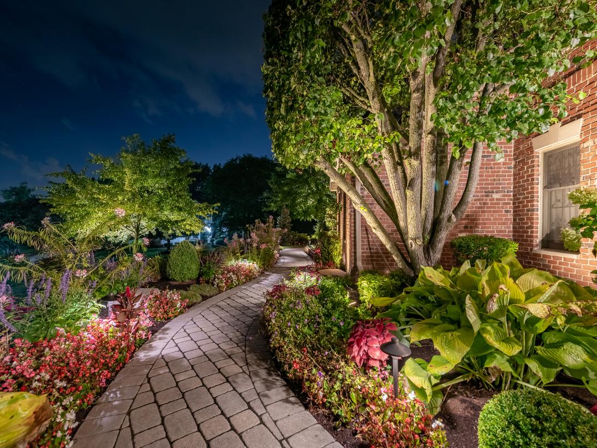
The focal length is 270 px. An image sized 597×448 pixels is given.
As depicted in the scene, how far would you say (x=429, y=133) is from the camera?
342cm

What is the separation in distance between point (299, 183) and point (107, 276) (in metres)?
12.1

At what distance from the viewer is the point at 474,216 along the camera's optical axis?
227 inches

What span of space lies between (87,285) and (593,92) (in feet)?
26.2

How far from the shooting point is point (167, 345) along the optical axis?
12.7 feet

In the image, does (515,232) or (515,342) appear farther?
(515,232)

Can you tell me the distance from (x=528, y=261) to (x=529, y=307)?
4267 mm

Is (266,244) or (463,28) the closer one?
(463,28)

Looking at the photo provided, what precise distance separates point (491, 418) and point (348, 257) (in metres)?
6.13

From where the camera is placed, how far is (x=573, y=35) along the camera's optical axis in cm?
272

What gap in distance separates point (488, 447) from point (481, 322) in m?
0.85

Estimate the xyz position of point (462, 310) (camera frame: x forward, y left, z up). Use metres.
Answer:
(2.61, -1.55, -0.83)

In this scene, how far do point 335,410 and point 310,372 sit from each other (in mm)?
529

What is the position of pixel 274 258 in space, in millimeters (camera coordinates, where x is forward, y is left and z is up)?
(11296, 1044, -1449)

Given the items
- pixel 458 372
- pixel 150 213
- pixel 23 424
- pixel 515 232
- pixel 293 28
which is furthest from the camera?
pixel 150 213

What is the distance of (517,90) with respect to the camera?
2.85 meters

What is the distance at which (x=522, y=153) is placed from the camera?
541cm

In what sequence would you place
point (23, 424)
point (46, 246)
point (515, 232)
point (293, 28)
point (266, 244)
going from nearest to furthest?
1. point (23, 424)
2. point (293, 28)
3. point (46, 246)
4. point (515, 232)
5. point (266, 244)

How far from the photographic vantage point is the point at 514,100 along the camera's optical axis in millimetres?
2816

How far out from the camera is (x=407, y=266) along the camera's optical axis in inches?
161

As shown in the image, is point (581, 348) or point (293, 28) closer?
point (581, 348)

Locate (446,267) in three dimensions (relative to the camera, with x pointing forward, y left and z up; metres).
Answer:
(5.81, -3.13, -0.92)

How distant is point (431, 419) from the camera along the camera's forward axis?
82.7 inches
